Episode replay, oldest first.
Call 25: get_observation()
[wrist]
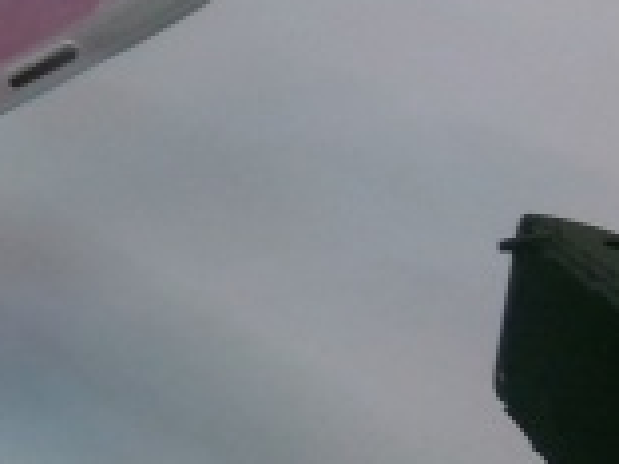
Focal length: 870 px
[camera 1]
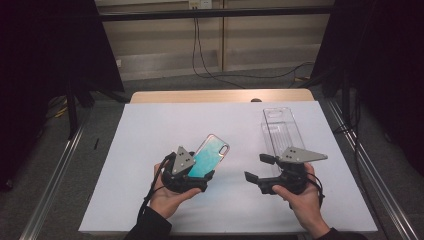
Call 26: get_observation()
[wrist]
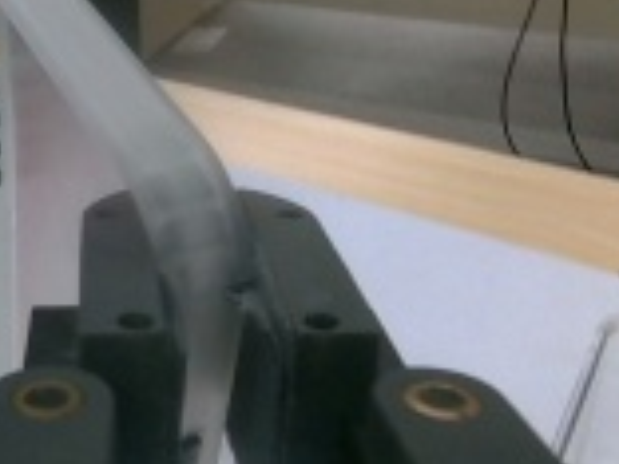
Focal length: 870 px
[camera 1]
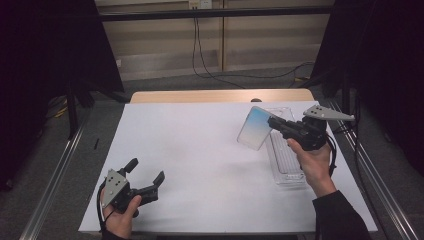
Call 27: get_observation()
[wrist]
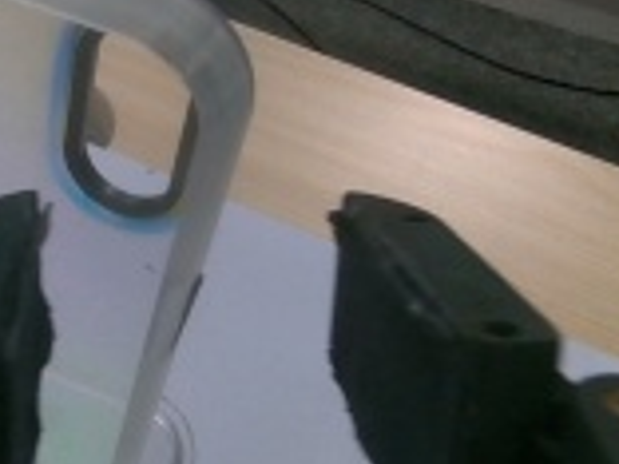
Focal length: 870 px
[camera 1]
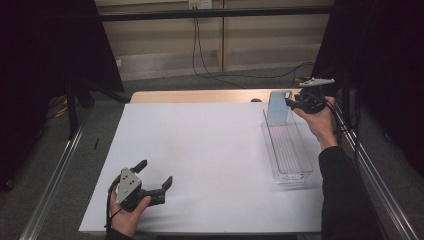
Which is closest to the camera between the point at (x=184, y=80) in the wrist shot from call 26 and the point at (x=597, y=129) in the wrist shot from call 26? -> Should be the point at (x=597, y=129) in the wrist shot from call 26.
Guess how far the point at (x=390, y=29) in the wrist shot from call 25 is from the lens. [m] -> Looks like 0.38 metres.
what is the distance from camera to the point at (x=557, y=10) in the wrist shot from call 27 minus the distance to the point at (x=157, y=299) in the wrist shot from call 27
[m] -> Around 1.46 metres deeper.
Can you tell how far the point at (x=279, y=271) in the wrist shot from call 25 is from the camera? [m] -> The point at (x=279, y=271) in the wrist shot from call 25 sits about 0.28 metres away.
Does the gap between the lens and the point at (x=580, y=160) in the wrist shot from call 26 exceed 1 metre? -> yes
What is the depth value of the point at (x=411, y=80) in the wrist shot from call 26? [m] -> Estimated at 1.86 metres.
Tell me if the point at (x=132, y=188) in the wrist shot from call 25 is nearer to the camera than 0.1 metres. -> no
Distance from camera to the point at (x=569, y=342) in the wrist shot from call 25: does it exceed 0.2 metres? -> no
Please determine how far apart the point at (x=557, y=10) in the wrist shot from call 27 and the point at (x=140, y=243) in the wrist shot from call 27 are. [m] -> Straight line: 1.57 metres.
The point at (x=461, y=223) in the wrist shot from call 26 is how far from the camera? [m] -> Depth: 0.48 metres.
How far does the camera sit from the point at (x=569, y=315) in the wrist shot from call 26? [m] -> Roughly 0.39 metres from the viewpoint.
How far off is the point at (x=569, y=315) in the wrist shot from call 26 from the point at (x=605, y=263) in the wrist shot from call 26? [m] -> Estimated: 0.07 metres.
